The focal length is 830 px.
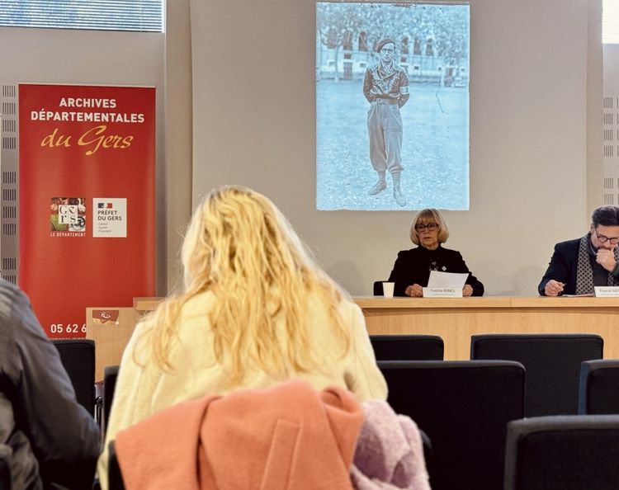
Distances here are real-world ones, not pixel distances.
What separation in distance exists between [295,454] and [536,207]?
19.9 ft

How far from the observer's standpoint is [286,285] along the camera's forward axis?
1.65 meters

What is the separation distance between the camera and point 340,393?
1.25m

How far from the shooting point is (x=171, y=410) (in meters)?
1.23

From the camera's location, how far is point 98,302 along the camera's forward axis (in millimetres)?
6223

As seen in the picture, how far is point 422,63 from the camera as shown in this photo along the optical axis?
6.79 m

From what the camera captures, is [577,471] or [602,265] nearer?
[577,471]

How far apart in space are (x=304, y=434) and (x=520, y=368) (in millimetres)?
1077

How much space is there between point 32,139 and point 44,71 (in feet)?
2.77

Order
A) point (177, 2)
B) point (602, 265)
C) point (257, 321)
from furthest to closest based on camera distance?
point (177, 2) → point (602, 265) → point (257, 321)

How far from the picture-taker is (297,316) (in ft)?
5.28

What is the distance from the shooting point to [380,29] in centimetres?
674

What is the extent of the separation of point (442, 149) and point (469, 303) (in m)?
2.71

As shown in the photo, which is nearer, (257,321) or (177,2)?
(257,321)

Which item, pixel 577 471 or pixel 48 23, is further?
pixel 48 23

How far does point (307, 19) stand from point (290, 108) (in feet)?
2.41

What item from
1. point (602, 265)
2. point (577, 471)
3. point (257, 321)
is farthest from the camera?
point (602, 265)

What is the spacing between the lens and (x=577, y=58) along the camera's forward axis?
6910 mm

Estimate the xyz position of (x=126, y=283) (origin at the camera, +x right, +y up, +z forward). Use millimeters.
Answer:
(-1378, -289, 6262)

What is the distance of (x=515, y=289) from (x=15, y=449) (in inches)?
228

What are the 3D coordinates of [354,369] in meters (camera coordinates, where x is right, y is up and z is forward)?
(0.09, -0.25, 1.66)

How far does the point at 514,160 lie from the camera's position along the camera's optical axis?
6.89 metres

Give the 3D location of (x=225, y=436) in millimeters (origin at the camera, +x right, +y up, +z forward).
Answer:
(-118, -271, 1175)
